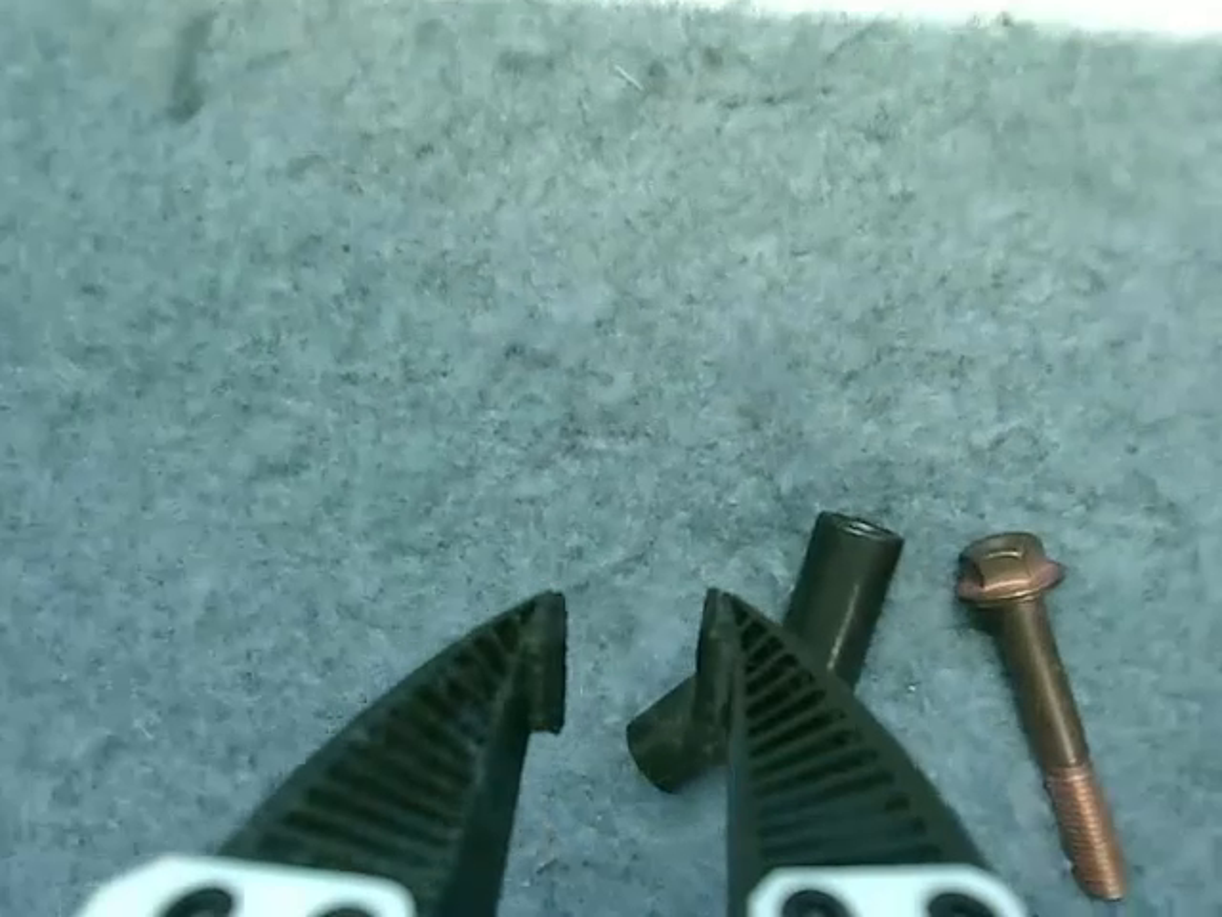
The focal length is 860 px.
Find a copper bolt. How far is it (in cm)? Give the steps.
Position in the image: (1007, 572)
Endpoints: (992, 537), (1120, 846)
Apparent size = √((1120 − 992)² + (846 − 537)²) = 334 px
True size ≈ 6.7 cm
Depth = focal length × true size / apparent size = 860 × 6.7 / 334 = 17.3 cm
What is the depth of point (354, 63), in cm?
20.5
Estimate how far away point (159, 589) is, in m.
0.22
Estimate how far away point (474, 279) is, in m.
0.20
